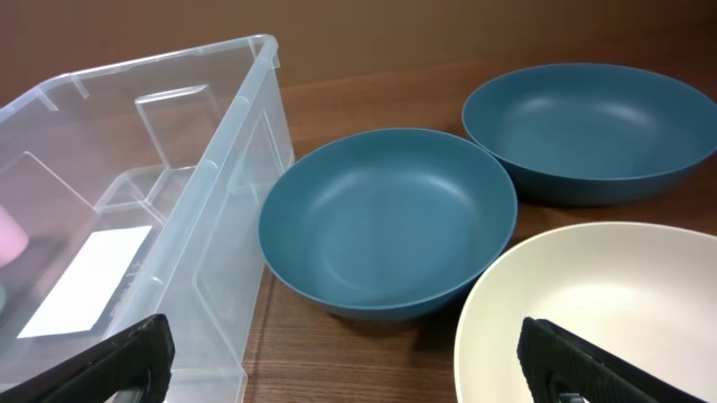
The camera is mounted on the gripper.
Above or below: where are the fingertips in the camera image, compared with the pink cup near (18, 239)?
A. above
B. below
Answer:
B. below
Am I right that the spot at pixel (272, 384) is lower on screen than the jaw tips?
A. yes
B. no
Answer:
A. yes
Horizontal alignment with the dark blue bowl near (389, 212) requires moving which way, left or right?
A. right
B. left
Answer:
A. right
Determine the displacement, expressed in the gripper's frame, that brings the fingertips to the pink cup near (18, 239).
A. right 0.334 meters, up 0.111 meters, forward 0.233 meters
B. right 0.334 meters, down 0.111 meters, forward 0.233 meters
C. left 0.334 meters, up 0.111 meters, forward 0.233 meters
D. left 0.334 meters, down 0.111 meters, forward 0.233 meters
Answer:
D. left 0.334 meters, down 0.111 meters, forward 0.233 meters
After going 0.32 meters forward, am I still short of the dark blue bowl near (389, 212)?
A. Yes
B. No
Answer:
B. No
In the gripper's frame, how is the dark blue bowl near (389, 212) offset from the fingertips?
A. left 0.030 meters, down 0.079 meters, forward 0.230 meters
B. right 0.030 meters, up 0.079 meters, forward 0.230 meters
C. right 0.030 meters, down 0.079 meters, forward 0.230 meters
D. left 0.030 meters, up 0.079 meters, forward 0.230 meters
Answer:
C. right 0.030 meters, down 0.079 meters, forward 0.230 meters
